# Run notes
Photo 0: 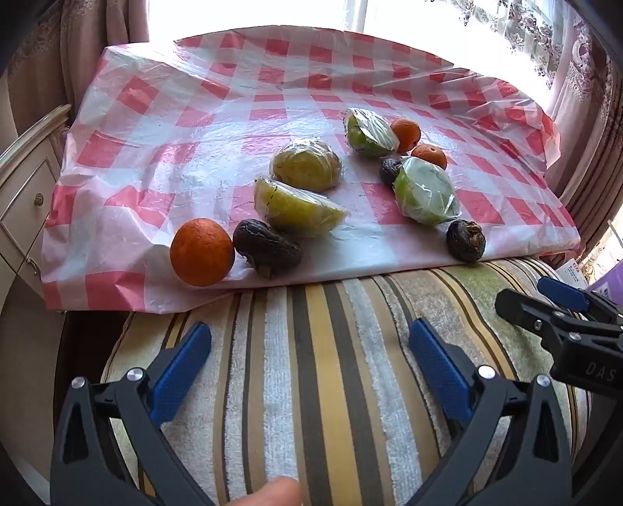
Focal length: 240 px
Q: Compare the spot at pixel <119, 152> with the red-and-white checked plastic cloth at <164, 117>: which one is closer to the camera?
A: spot at pixel <119, 152>
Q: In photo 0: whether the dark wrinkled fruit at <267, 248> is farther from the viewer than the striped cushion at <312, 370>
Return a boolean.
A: true
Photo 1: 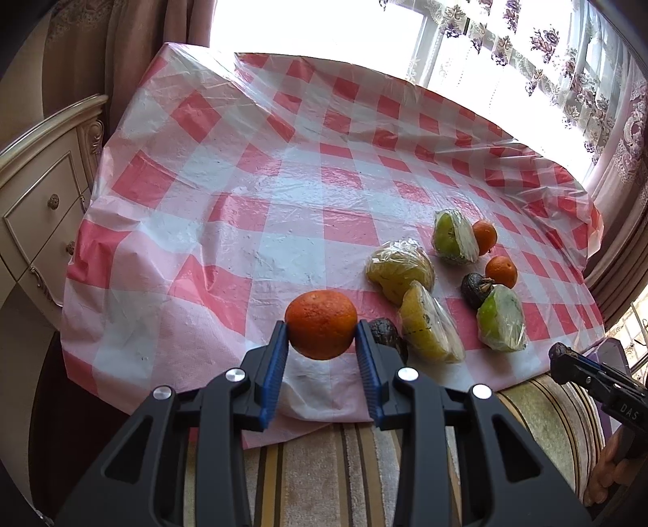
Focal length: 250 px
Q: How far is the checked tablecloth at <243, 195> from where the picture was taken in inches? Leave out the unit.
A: 10.1
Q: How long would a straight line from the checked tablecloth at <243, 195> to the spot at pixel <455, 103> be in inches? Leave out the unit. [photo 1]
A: 24.7
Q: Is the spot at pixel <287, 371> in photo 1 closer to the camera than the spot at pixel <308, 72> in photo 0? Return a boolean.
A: true
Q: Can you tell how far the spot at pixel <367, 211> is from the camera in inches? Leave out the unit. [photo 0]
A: 7.4
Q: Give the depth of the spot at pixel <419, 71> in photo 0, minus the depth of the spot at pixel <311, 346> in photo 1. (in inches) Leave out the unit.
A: 14.5
